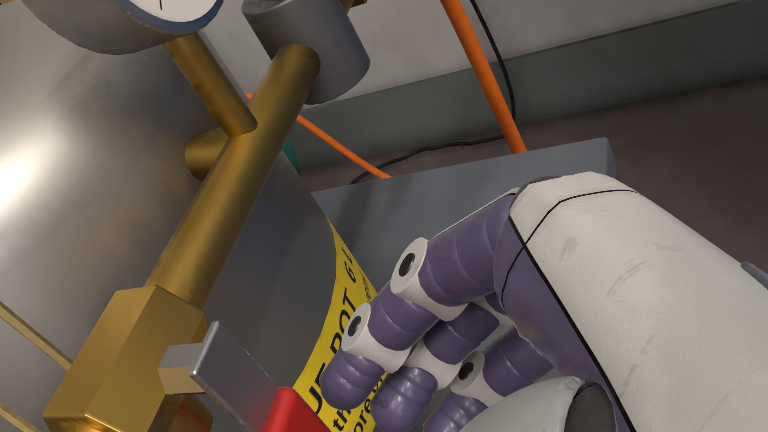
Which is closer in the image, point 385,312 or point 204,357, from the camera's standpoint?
point 204,357

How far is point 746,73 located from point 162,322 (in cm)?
105.7

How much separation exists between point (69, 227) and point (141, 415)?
0.218 ft

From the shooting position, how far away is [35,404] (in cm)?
20.8

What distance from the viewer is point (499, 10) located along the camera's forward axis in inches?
41.74

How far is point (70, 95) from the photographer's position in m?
0.205

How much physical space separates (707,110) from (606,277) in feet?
3.362

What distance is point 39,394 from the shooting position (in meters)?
0.207

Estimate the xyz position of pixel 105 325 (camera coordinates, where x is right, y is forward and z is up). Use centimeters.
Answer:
(-6.4, 16.9, -2.5)

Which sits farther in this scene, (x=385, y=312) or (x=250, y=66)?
(x=250, y=66)

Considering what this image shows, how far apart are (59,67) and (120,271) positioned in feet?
0.202

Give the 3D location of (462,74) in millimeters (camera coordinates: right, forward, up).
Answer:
(122, 1143, 219)

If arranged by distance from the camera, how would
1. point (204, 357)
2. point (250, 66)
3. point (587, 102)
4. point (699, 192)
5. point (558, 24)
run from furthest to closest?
point (250, 66), point (587, 102), point (558, 24), point (699, 192), point (204, 357)

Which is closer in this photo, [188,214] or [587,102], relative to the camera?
[188,214]

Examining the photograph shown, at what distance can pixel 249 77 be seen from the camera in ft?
4.110

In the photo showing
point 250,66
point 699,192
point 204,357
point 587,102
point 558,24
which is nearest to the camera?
point 204,357

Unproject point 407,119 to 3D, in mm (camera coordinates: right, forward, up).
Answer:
(39, 1231, 161)

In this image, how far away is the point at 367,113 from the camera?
4.072ft

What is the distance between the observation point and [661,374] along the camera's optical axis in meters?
0.087

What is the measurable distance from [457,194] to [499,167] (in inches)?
1.20

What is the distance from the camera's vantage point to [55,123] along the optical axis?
20.0cm

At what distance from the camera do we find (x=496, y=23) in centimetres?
107.6

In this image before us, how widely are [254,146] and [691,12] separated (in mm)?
941
